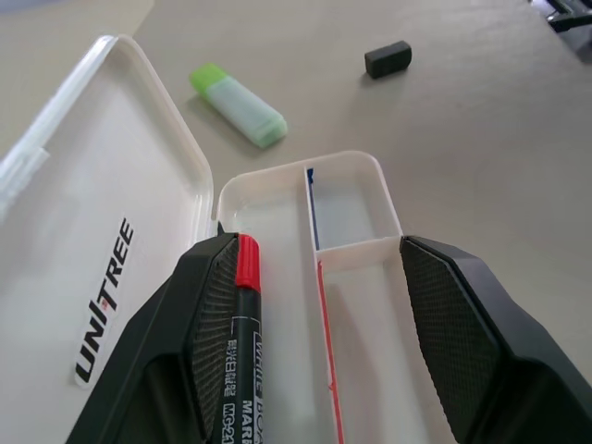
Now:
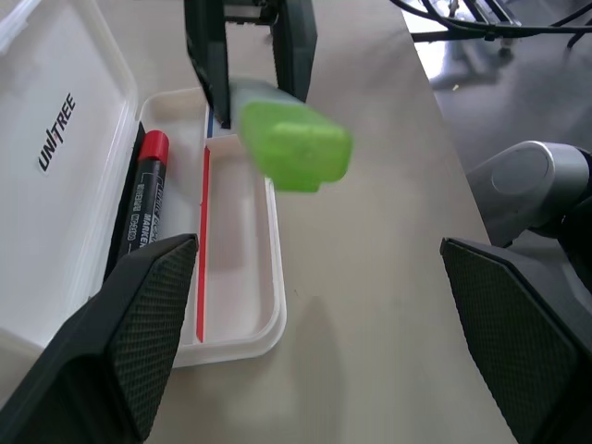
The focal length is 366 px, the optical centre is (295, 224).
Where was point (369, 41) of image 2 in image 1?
[504, 67]
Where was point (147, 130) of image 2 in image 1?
[227, 231]
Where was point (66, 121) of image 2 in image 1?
[120, 268]
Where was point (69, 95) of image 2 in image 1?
[124, 222]
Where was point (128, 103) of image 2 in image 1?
[200, 197]
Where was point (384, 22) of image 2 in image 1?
[517, 38]
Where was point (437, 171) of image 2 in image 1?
out of view
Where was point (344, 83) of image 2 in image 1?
[489, 134]
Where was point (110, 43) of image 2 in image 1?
[175, 123]
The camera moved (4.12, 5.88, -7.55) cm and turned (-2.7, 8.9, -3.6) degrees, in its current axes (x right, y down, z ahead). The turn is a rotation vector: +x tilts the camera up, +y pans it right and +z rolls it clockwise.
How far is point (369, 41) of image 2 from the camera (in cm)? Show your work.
Same point in image 1: (504, 67)
Lens distortion: small
Without the rotation = (504, 67) rotated by (2.7, -8.9, 3.6) degrees = (447, 70)
Parallax in x = 447 - 369 = 78 px
Pixels from centre = 447 - 295 = 152 px
Depth = (focal length * move right - pixels from centre * move ahead) / parallax = (366 * 4.12 - 152 * (-7.55)) / 78 = (1507.92 - (-1147.6)) / 78 = 2655.52 / 78 = 34.0 cm
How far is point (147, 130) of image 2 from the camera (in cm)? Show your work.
Same point in image 1: (227, 231)
Lens distortion: small
Without the rotation = (227, 231) rotated by (2.7, -8.9, 3.6) degrees = (166, 207)
Parallax in y = 207 - 130 = 77 px
Pixels from centre = 207 - 224 = -17 px
Depth = (focal length * move down - pixels from centre * move ahead) / parallax = (366 * 5.88 - (-17) * (-7.55)) / 77 = (2152.08 - 128.35) / 77 = 2023.73 / 77 = 26.3 cm
